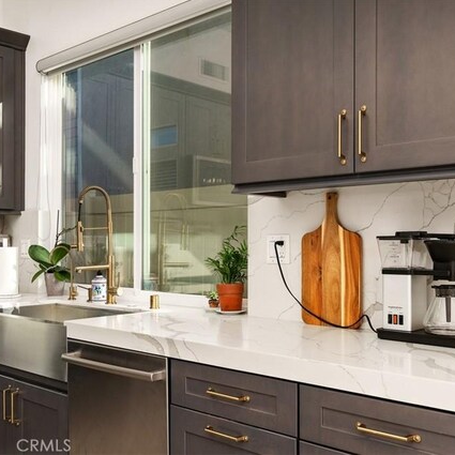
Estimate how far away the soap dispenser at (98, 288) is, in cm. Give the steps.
Endpoints: (99, 270), (99, 301)
Actual size: about 15.6 cm
Size in pixels = 301 - 270 = 31 px
Focal length: about 590 px
Depth = focal length * actual size / size in pixels = 590 * 15.6 / 31 = 296.9 cm
